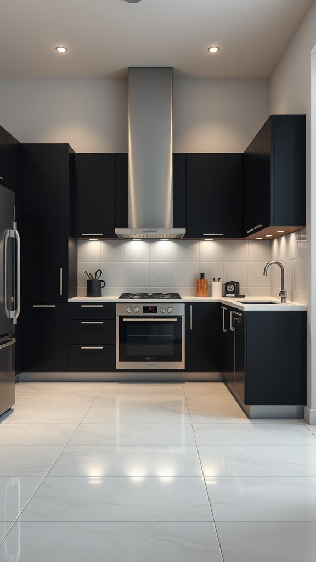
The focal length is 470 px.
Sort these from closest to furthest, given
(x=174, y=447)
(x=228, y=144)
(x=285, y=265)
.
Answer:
(x=174, y=447)
(x=285, y=265)
(x=228, y=144)

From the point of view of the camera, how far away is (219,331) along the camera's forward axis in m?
4.62

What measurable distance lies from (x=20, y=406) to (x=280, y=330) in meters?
2.13

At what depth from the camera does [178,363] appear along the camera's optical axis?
463 cm

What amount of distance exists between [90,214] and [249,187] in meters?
1.61

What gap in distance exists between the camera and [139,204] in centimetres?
462

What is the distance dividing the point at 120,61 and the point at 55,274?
216 cm

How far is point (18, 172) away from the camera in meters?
4.52

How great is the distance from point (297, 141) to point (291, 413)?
2014mm

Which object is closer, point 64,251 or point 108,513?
point 108,513

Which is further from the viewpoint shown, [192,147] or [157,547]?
[192,147]

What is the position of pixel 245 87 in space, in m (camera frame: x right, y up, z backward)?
(0.93, 2.07, -5.02)

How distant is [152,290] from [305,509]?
325 cm

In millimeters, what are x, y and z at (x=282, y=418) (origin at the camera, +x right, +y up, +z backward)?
(917, -1009, -3451)

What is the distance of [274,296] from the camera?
4.72 metres

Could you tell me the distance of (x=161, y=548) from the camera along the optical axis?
173cm

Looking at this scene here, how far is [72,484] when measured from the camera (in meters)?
2.28

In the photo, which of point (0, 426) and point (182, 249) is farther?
point (182, 249)

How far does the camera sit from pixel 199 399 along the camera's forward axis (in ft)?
13.1

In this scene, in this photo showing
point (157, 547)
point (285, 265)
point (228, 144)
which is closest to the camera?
point (157, 547)

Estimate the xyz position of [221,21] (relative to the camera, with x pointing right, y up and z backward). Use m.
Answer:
(0.52, 2.11, -3.82)

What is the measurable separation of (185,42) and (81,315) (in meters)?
2.69

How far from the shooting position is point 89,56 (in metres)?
4.46
